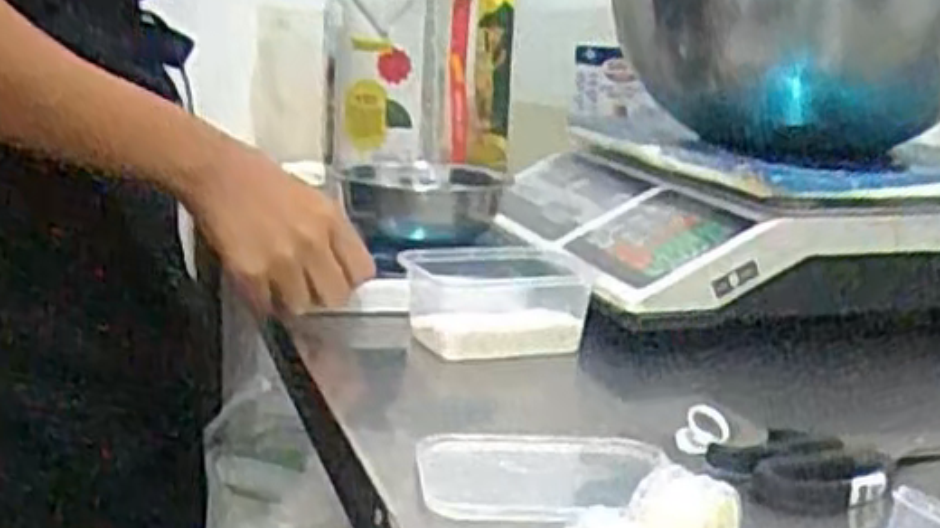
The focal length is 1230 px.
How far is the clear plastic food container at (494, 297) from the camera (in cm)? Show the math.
Edges: (408, 307), (589, 298)
Physical size: about 10.7 cm
Size in the image = sqrt((589 - 408)^2 + (307 - 298)^2) = 181 px
Distance from the camera = focal length * physical size / size in the image = 1230 * 10.7 / 181 = 72.7 cm
